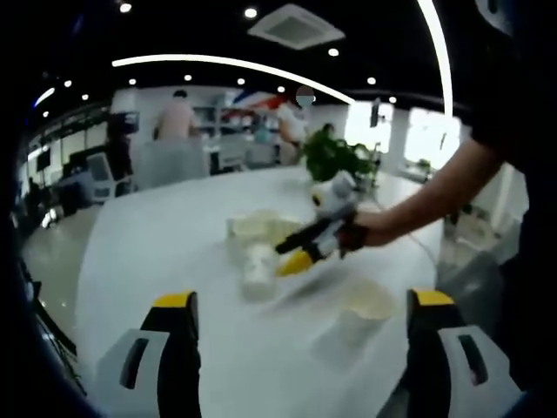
**Question:** What depth does the camera see the potted plant located at 335,157 at? (Unit: metres)
**Answer:** 0.765

**Question:** Is it the surface at 372,288 or the surface at 365,83 that's closer to the camera?
**Answer:** surface at 372,288

**Question:** Work out how far the surface at 323,167 is from the camera's viewpoint. (Unit: metres)
**Answer:** 0.813

**Question:** Depth-wise, the surface at 265,347 or the surface at 247,89: which comes first?
**Answer:** surface at 265,347

**Question:** Compute the depth difference, the surface at 318,204 minus the surface at 231,337. (Unit: metres)
**Answer:** 0.107

**Question:** How far is the surface at 318,204 to the potted plant located at 335,157? (Unit: metres)
**Answer:** 0.504

